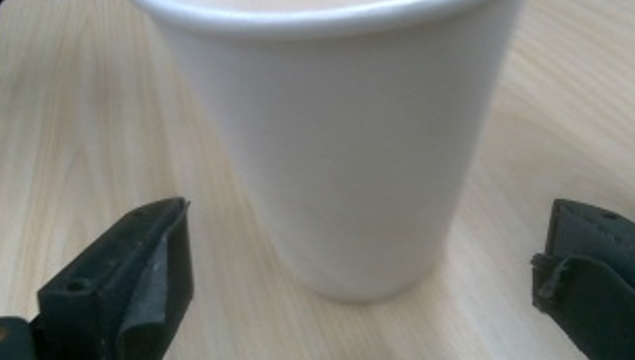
Question: How far off is the spot at [245, 122] from whoever took this picture?
Answer: 8.9cm

Question: Camera-to-spot at [408, 204] range?
Answer: 11.0cm

Question: Locate the cup and estimate the distance from the camera (cm).
Answer: [341, 118], 8.2cm

